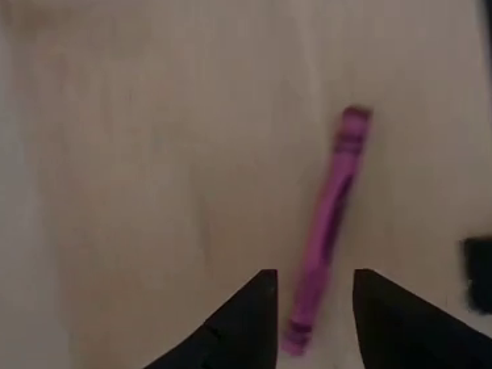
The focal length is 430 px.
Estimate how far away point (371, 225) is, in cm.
14.5
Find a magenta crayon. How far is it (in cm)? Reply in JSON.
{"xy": [325, 225], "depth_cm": 13.9}
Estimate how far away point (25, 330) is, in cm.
13.7
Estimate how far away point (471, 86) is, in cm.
14.6
